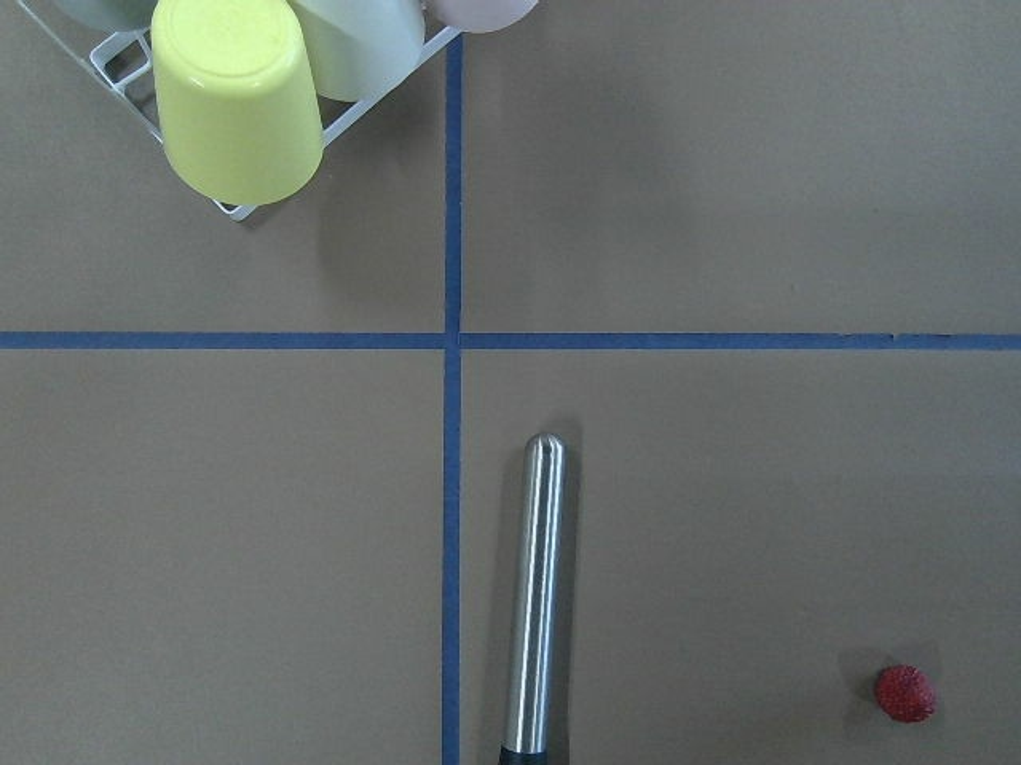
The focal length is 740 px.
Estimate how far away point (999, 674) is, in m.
0.43
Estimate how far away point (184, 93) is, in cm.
29.9
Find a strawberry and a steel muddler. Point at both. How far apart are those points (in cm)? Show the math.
Strawberry: pixel (903, 694), depth ≈ 40.8 cm
Steel muddler: pixel (536, 604), depth ≈ 41.3 cm
Gap across the image ≈ 20.8 cm
Depth gap = 41.3 - 40.8 = 0.5 cm
Total distance = √(gap across the image² + depth gap²) = √(20.8² + 0.5²) = 20.8 cm
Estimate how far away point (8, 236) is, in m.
0.44
